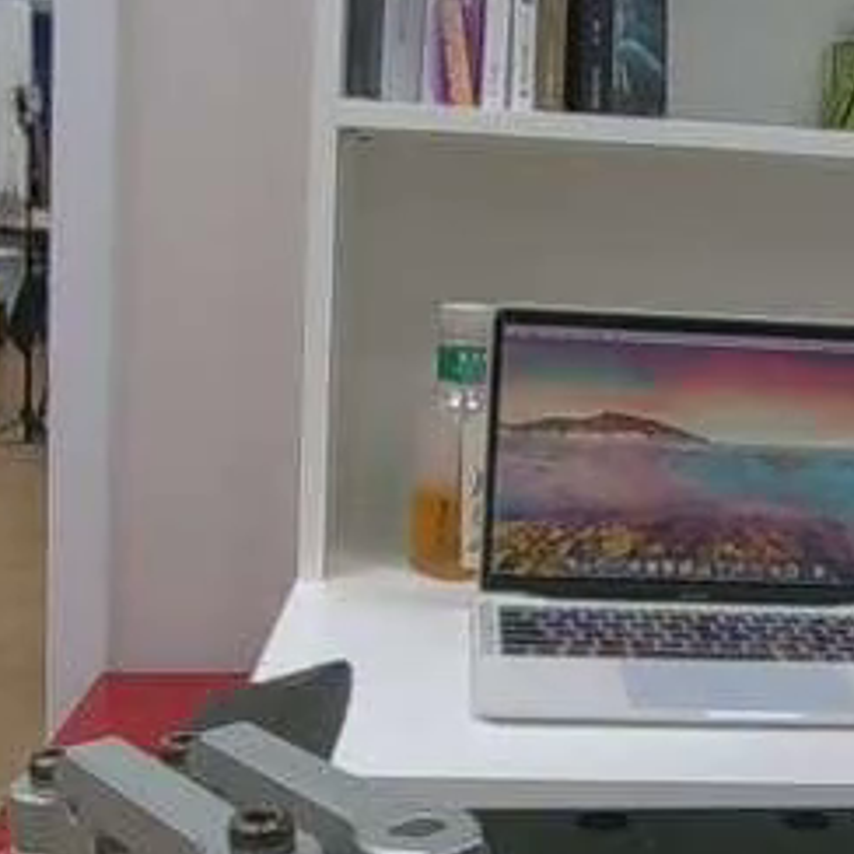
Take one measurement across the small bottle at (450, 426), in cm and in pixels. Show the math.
Actual size ~ 19.4 cm
Endpoints: (445, 579), (455, 306)
Size in the image = sqrt((455 - 445)**2 + (579 - 306)**2) = 273 px
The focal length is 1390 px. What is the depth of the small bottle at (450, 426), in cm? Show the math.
Distance from the camera = focal length * actual size / size in the image = 1390 * 19.4 / 273 = 98.8 cm
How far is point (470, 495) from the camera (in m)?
0.974
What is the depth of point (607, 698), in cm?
74.9
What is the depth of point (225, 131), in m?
1.150
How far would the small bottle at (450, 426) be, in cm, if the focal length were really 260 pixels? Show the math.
Distance from the camera = focal length * actual size / size in the image = 260 * 19.4 / 273 = 18.5 cm
